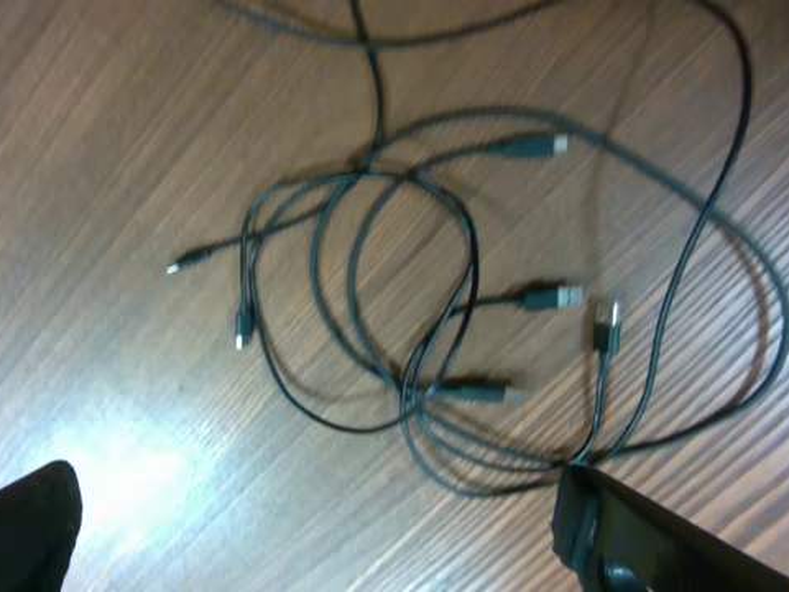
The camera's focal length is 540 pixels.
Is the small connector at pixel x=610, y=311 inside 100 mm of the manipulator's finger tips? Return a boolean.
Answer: false
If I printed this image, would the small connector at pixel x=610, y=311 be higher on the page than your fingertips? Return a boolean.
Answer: true
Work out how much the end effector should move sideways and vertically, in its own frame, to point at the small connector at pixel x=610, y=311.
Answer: right: 157 mm / down: 60 mm
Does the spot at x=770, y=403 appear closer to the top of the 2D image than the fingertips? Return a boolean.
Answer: true
